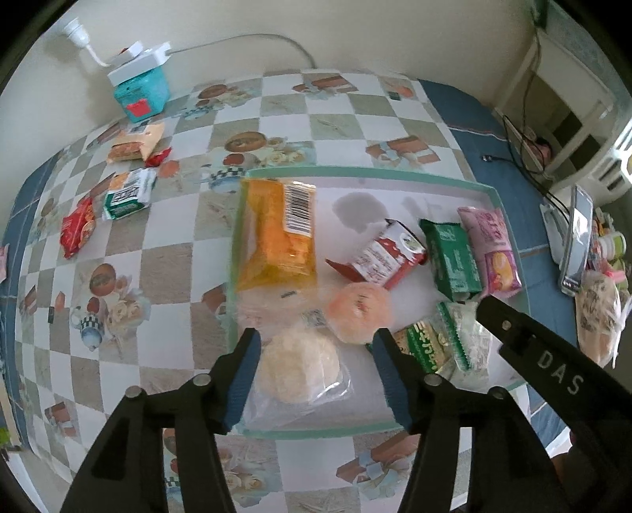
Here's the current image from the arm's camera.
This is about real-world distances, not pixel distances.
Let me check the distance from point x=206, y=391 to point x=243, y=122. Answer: 323 millimetres
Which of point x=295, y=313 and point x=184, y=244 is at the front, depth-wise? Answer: point x=295, y=313
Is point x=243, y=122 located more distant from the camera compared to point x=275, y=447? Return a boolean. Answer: true
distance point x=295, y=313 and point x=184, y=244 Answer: 139 millimetres
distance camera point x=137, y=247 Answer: 215 millimetres
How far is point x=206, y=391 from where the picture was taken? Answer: 69 millimetres
